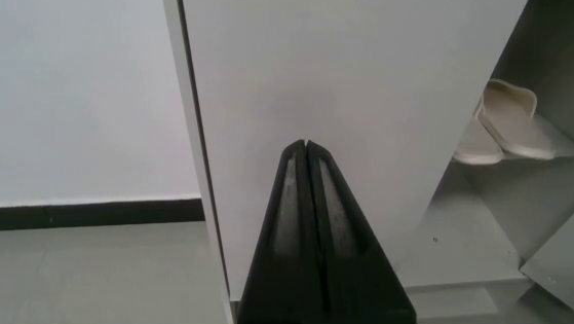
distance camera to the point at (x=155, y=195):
0.65 m.
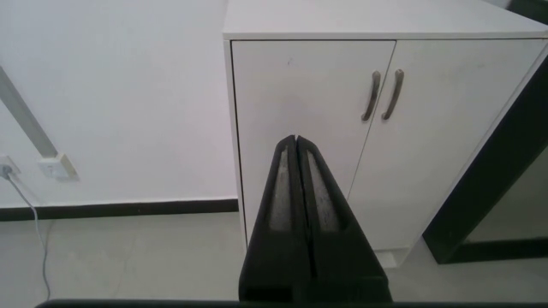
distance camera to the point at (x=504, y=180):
0.59 m.
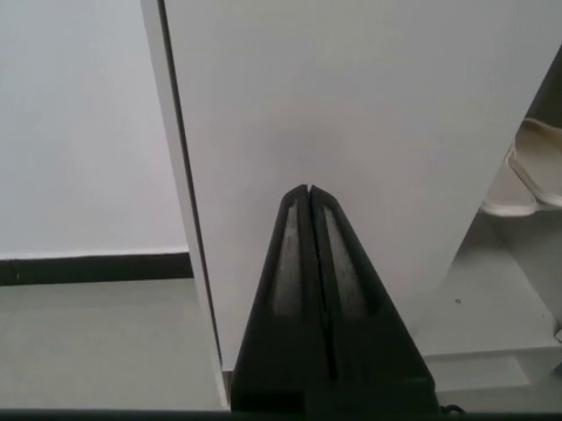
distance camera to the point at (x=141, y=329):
0.63 m.
